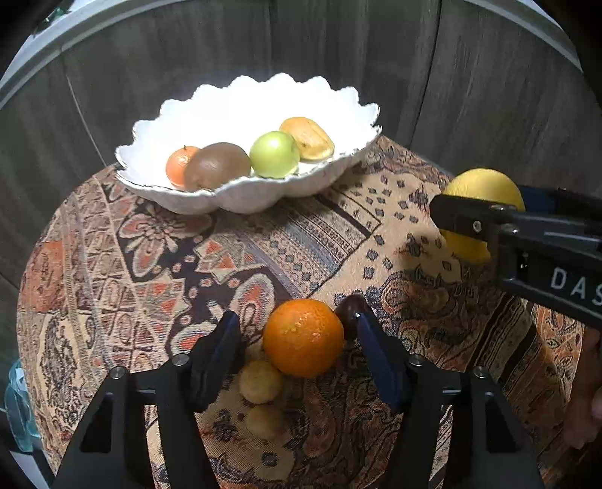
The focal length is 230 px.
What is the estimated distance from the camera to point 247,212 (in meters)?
0.17

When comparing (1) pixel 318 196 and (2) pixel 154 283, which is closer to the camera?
(2) pixel 154 283

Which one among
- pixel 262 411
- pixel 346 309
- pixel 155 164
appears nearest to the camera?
pixel 262 411

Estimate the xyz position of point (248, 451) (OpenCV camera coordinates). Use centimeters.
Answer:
(-3.1, 12.1, 10.3)

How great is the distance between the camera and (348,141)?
22.2 centimetres

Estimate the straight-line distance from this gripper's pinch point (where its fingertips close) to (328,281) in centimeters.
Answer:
4.8

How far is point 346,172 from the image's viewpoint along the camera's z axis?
9.36 inches

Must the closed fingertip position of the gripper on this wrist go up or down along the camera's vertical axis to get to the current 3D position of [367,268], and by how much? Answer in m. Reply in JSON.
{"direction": "up", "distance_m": 0.026}

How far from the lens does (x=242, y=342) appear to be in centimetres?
14.4

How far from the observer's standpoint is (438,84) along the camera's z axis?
0.23 meters

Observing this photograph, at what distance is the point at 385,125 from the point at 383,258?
31.1cm

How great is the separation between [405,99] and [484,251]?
332 millimetres

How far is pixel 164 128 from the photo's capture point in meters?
0.23

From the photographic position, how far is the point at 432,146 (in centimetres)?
31.6

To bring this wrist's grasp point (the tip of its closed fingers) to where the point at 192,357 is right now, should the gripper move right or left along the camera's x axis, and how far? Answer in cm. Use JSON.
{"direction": "left", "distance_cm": 3.9}

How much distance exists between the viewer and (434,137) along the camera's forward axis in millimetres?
303

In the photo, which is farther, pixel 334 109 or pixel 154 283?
pixel 334 109

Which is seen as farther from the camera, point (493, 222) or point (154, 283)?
point (154, 283)

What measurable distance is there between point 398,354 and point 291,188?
12.5 cm

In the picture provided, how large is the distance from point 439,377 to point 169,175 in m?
0.25

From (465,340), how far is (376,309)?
0.08 m

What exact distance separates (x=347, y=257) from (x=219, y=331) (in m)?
0.12

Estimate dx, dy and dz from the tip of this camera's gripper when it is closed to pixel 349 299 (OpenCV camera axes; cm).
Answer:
(3.2, -0.8, 1.1)

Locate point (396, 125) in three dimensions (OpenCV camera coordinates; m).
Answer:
(0.175, -0.233, 0.338)

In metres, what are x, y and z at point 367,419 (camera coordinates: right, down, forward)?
(0.043, 0.102, 0.114)

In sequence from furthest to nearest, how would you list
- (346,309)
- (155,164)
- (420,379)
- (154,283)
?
1. (155,164)
2. (154,283)
3. (346,309)
4. (420,379)

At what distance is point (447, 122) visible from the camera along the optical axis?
10.38 inches
